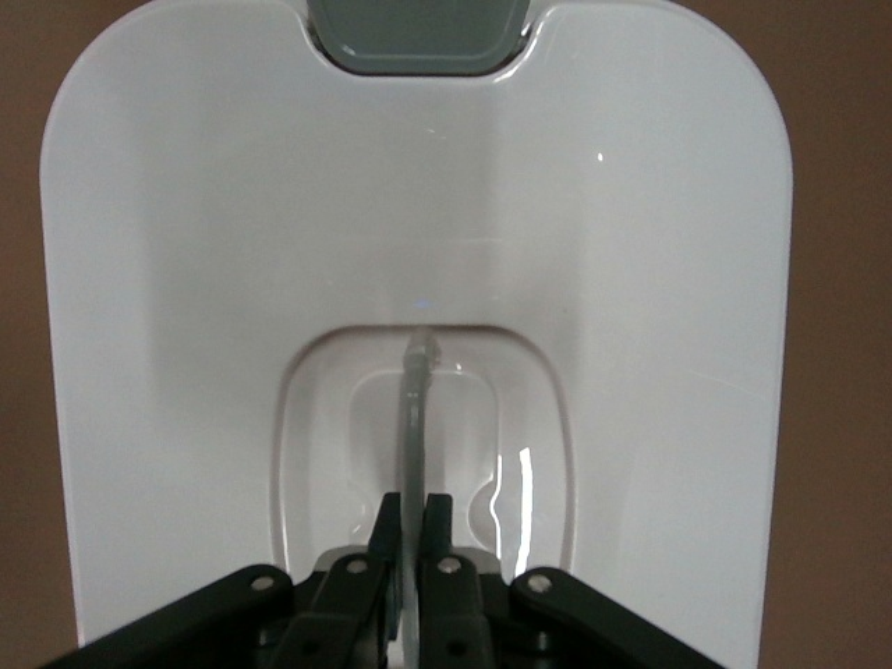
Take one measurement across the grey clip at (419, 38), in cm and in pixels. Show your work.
Physical size ~ 6.3 cm
Edges: (311, 38), (527, 38)
Size in the image = 527 - 311 = 216 px
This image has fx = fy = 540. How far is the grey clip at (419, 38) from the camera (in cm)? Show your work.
Distance from the camera = focal length * physical size / size in the image = 540 * 6.3 / 216 = 15.8 cm
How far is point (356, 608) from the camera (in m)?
0.102
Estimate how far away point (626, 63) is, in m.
0.156
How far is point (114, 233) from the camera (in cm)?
16.7
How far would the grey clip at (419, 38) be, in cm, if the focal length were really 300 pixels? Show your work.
Distance from the camera = focal length * physical size / size in the image = 300 * 6.3 / 216 = 8.8 cm
